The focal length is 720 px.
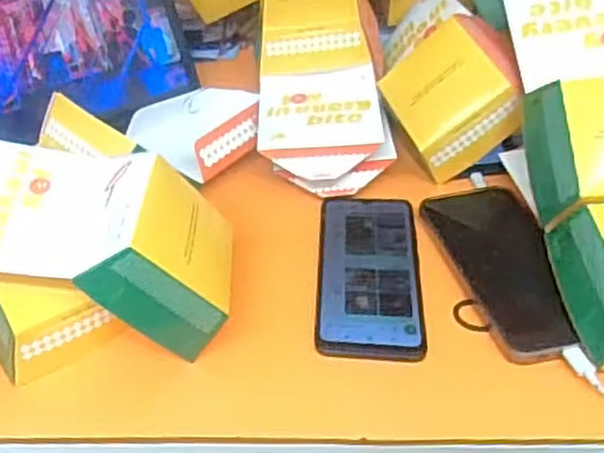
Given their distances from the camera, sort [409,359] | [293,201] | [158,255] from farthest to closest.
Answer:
1. [293,201]
2. [409,359]
3. [158,255]

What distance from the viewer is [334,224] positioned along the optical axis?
0.596 m

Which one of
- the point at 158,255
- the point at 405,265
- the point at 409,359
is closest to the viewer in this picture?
the point at 158,255

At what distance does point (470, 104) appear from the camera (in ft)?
1.989

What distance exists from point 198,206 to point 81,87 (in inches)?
10.27

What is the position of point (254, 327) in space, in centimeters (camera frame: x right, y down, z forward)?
(-3.4, 7.0, 50.6)

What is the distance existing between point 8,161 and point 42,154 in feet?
0.080

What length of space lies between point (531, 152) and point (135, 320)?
319 millimetres

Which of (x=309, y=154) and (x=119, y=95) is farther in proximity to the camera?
(x=119, y=95)

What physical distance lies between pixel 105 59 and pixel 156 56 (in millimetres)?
53

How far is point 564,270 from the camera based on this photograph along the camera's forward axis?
52.3cm

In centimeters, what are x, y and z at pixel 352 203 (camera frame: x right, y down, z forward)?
(4.1, -2.0, 61.8)

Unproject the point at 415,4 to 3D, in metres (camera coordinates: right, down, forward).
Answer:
(0.118, -0.233, 0.759)

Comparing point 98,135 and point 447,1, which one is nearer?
point 98,135

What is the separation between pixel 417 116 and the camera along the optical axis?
626mm

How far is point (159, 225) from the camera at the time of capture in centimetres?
46.7

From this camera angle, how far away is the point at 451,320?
1.716ft

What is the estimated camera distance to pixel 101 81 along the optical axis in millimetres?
693

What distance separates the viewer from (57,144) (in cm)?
55.6

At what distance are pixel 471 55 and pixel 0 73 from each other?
0.428 meters

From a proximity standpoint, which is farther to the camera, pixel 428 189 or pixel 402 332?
pixel 428 189

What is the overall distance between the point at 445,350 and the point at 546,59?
25.5 cm

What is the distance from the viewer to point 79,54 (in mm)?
680
